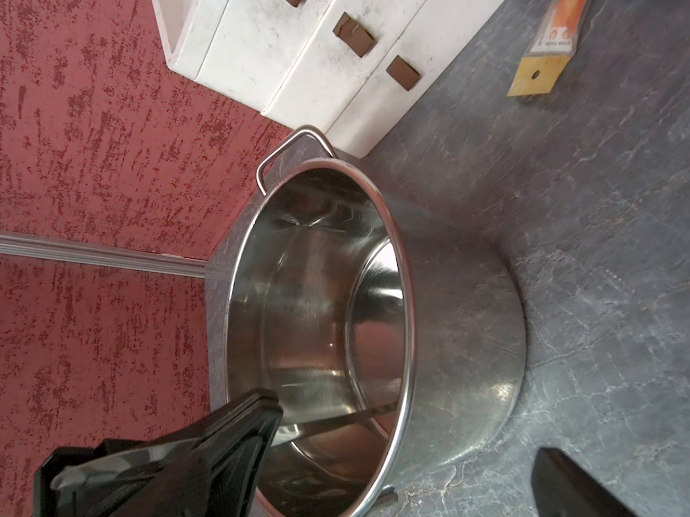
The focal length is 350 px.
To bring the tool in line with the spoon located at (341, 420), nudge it left.
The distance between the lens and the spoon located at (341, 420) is 40 centimetres.
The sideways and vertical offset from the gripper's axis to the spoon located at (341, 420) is 3 centimetres to the left and 23 centimetres down.
